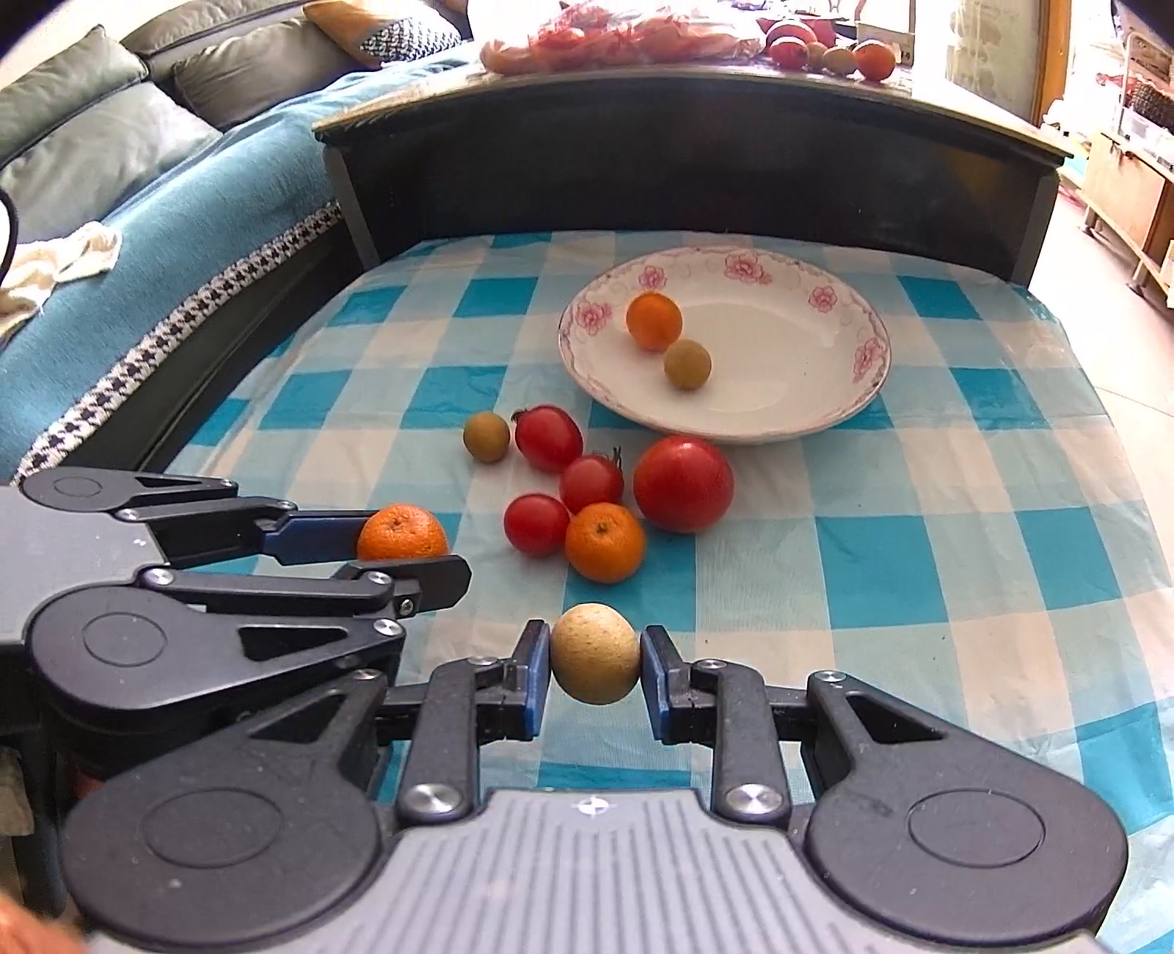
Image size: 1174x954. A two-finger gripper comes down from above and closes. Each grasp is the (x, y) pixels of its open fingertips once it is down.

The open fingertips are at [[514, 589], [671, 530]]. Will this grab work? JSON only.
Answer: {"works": false, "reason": "blocked"}

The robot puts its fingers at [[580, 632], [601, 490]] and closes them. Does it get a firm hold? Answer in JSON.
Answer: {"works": true}

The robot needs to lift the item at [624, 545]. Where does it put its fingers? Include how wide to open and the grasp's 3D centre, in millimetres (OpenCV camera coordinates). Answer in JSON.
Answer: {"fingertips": [[561, 607], [583, 501]], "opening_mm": 55, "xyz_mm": [-8, 17, 237]}

